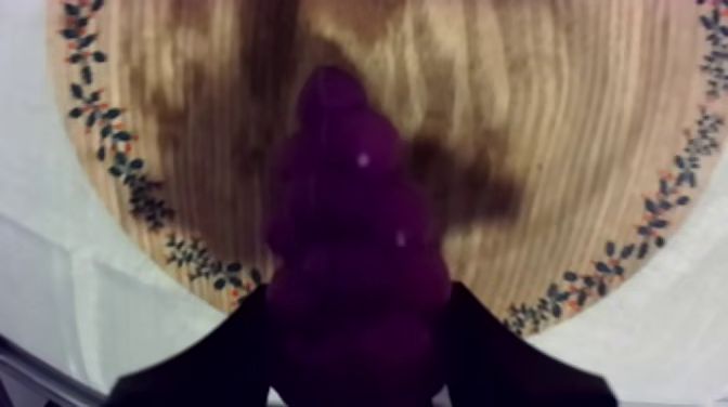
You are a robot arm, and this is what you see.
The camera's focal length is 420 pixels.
Find the distance between the wooden board at column 575, row 131 and the camera. Round it. Answer: 6 inches.
Find the distance between the spot at column 73, row 79 and the camera. Round it. Answer: 6 inches.
Find the distance between the spot at column 647, row 122 and the camera. Round it. Answer: 6 inches.
Find the distance between the spot at column 49, row 128 and the camera. Round it. Answer: 6 inches.
Find the distance between the spot at column 272, row 60 and the camera. Round it. Answer: 6 inches.
